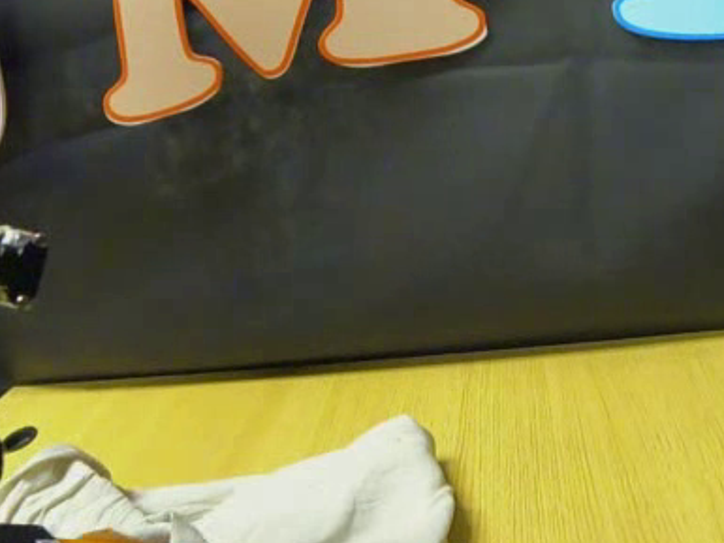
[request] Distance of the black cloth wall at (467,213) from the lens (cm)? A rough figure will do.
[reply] about 54 centimetres
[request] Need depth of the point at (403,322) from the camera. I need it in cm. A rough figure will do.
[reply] about 60 centimetres
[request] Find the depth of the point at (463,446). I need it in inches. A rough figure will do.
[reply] about 19 inches
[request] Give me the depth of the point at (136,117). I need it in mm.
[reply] about 536 millimetres
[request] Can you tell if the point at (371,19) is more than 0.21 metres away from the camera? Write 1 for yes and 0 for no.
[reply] 1
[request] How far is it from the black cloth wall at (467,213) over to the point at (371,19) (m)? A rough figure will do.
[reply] about 0.22 metres
